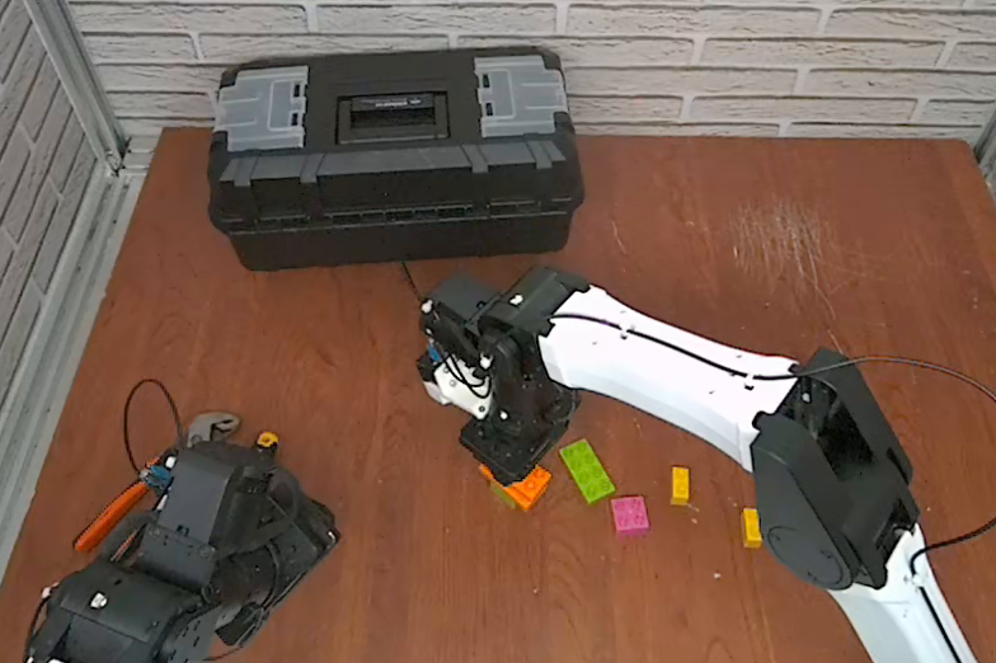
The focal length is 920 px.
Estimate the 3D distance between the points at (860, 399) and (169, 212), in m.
0.89
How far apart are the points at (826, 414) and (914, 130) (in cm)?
78.6
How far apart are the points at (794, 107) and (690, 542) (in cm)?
60.8
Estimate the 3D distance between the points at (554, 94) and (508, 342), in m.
0.44
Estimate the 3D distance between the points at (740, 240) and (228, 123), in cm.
62.1
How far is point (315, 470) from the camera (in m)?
0.94
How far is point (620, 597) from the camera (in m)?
0.87
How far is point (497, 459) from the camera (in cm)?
80.6
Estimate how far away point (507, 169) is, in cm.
98.6
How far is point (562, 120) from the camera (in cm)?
101.1
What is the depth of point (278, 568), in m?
0.69
